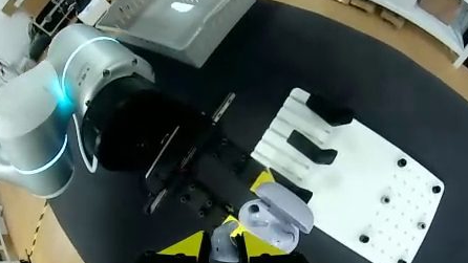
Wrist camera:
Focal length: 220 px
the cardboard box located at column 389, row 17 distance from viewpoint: 40 inches.
